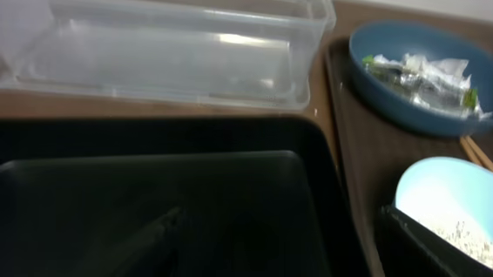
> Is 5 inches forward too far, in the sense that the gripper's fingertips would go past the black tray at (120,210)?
Yes.
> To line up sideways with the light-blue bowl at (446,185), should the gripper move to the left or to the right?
Right.
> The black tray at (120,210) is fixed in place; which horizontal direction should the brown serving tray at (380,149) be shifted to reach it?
Left.
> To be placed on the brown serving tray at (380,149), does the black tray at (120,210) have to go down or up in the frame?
Up.
